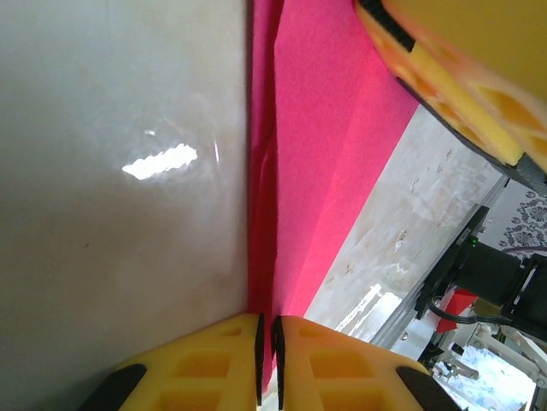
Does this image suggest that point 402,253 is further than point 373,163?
Yes

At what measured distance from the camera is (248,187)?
71 mm

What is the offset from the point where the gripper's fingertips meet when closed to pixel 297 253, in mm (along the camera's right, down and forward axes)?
(8, -21, 1)

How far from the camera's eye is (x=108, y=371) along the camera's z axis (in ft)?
0.207

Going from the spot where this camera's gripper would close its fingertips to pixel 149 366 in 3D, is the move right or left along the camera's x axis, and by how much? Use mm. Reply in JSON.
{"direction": "left", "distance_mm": 23}

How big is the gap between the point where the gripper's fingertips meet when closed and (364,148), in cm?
6.0

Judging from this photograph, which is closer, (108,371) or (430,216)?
(108,371)

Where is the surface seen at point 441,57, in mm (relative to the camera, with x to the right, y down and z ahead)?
(29, -25, 55)

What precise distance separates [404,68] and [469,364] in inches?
164.21

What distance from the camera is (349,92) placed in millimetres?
79

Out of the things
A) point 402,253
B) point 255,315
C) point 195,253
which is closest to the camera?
point 195,253

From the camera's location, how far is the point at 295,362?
0.214 feet

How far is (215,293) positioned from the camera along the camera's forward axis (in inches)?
3.09

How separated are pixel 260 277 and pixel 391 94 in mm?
64

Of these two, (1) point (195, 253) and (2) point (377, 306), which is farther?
(2) point (377, 306)

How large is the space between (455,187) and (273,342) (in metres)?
0.214

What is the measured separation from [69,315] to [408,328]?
392 mm

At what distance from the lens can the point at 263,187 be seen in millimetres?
72

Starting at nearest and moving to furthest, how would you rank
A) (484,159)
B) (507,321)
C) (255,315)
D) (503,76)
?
(503,76)
(255,315)
(484,159)
(507,321)

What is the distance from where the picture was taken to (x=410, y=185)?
16.0cm

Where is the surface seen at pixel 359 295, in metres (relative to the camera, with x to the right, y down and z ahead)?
(0.048, 0.046, 0.176)

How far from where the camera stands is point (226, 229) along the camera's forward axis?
7.1cm

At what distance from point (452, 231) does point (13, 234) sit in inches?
14.92

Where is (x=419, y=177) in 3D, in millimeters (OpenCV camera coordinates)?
(74, -15, 164)

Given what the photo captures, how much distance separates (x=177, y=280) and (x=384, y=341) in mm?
297

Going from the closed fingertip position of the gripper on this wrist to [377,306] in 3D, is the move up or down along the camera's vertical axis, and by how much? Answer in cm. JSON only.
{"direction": "down", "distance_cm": 3.1}

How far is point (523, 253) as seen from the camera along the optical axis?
2.145 ft
